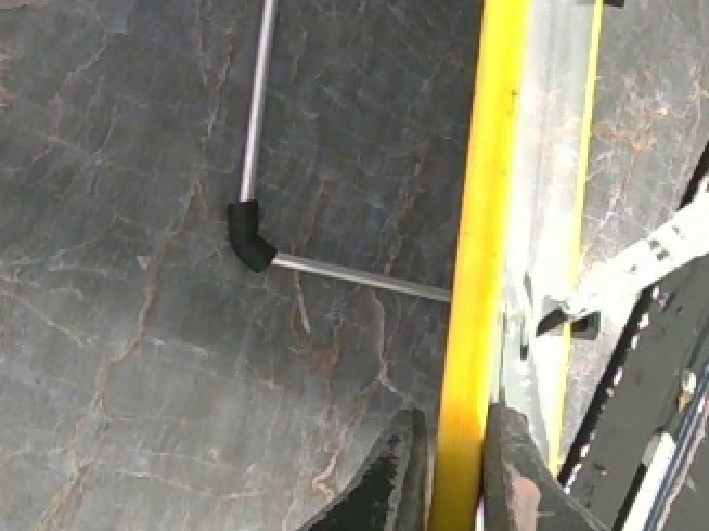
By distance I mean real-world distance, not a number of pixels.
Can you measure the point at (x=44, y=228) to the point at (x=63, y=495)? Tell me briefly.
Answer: Just about 8.3 cm.
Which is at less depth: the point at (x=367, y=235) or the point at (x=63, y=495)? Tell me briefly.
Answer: The point at (x=63, y=495) is nearer the lens.
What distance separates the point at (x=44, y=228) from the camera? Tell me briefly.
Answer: Its depth is about 30.4 cm.
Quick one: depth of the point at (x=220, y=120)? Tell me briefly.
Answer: The camera is 33.6 cm from the point at (x=220, y=120).
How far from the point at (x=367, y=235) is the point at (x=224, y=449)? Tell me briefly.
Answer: Somewhere around 9.8 cm.
